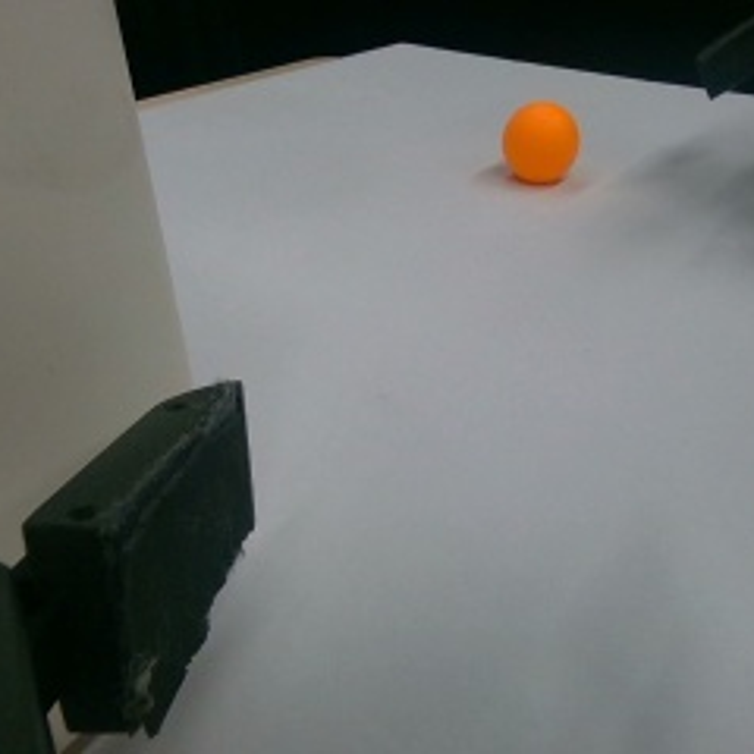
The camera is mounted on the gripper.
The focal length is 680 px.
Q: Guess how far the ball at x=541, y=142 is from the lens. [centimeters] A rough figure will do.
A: 34 cm.
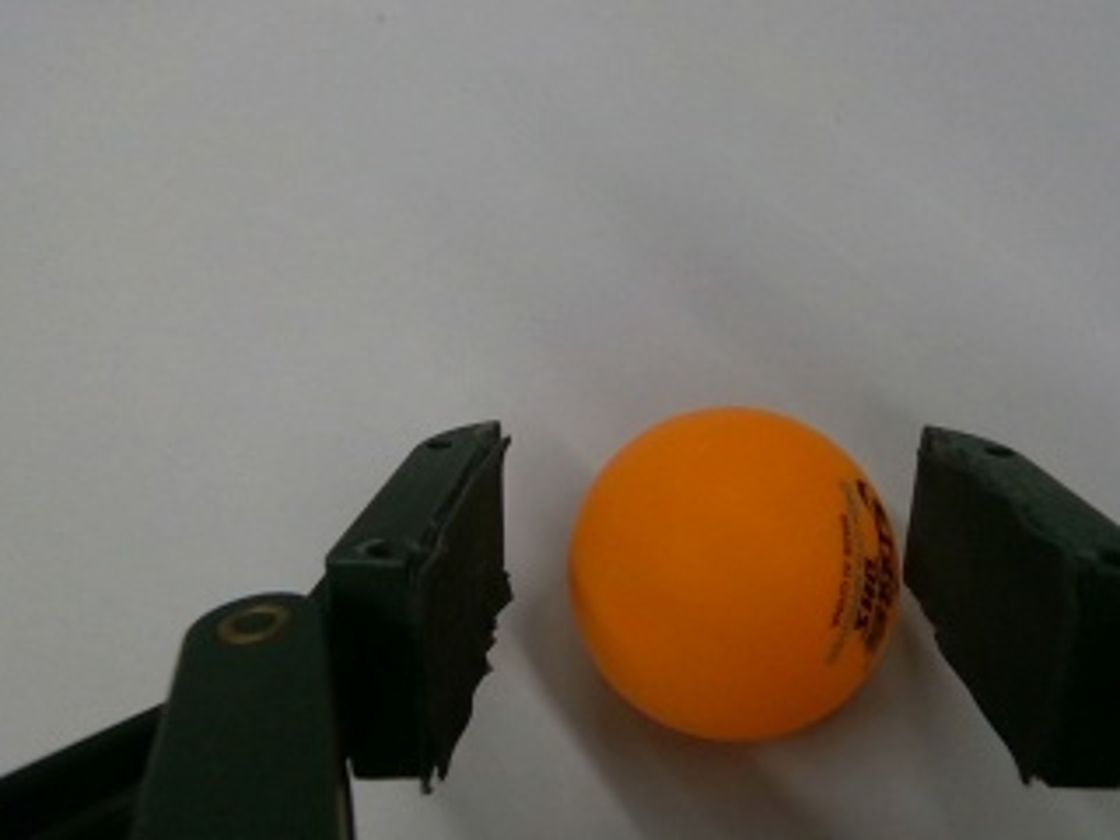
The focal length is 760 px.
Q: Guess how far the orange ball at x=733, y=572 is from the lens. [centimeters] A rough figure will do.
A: 8 cm.
